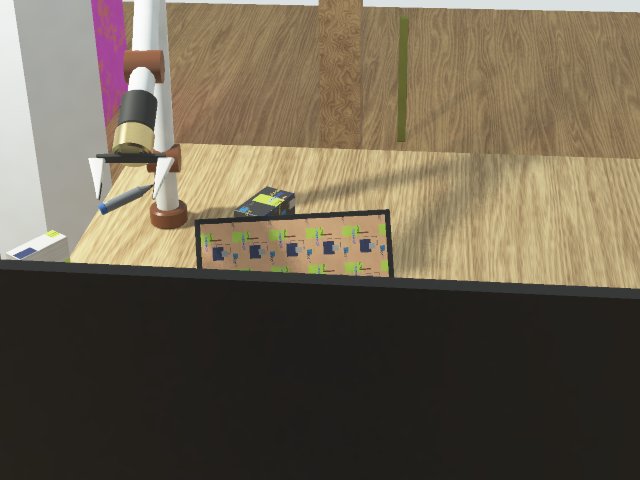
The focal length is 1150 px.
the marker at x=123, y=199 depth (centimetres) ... 176
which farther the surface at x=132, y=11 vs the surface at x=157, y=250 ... surface at x=132, y=11
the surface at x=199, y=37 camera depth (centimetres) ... 579
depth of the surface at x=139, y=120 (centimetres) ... 182
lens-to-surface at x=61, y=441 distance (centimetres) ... 129
